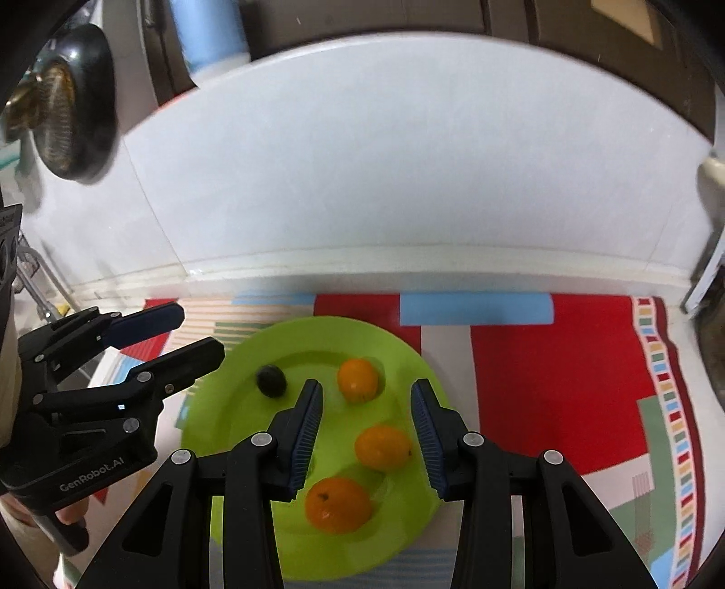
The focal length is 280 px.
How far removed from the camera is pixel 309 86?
0.150 metres

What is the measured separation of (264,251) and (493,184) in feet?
0.750

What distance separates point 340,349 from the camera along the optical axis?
23.7 centimetres

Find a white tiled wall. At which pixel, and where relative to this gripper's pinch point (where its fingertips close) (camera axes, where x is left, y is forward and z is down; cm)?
[385,181], offset (-1.4, 7.7, -14.0)

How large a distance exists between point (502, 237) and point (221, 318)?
30.9 centimetres

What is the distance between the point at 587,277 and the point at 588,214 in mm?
67

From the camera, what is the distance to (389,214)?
0.752 feet

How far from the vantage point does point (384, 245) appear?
25.6 centimetres

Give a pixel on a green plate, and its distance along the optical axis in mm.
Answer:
[236,363], 234 mm

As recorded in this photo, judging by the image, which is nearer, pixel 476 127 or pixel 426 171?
pixel 476 127

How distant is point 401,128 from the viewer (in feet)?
0.562

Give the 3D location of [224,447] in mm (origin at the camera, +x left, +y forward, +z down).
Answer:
(117, 189, 112)

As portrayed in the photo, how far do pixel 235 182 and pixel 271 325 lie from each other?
0.481 ft

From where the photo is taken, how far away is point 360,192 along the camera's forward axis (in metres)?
0.216

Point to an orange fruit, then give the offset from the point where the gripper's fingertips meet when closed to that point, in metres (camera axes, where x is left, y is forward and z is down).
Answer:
(383,446), offset (-0.009, 0.029, 0.047)

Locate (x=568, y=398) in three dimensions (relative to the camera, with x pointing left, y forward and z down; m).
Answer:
(-0.171, 0.183, 0.073)

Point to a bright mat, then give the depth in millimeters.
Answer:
[558, 363], 205 millimeters

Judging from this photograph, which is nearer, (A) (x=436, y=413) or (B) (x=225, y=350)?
(A) (x=436, y=413)

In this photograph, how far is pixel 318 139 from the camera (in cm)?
18.3

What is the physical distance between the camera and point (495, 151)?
0.171 metres

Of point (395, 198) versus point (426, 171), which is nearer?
point (426, 171)
